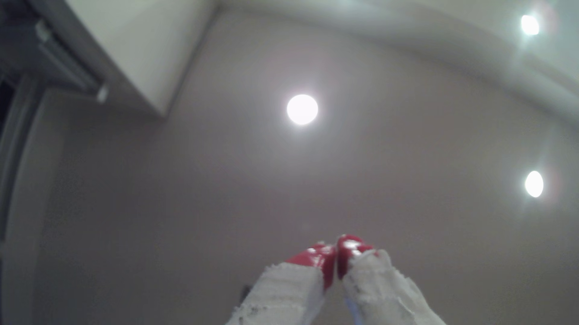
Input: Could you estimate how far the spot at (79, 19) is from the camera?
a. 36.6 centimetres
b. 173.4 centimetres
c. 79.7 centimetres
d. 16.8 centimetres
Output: a.
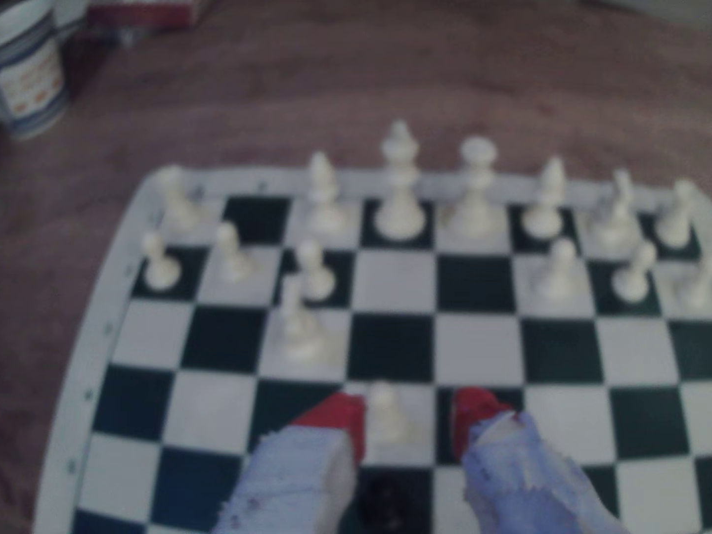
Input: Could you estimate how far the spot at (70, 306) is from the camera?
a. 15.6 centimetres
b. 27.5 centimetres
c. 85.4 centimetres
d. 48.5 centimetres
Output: b.
